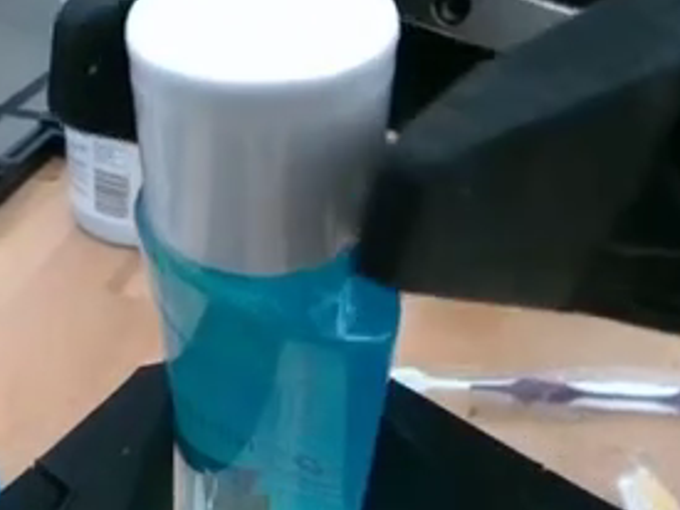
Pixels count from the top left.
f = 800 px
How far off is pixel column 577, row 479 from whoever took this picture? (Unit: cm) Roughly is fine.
39 centimeters
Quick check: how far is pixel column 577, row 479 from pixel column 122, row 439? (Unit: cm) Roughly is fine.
35 centimeters
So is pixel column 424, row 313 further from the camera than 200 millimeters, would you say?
yep
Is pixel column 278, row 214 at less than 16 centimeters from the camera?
yep
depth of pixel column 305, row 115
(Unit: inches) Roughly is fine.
2 inches
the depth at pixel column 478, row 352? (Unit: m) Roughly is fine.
0.46 meters
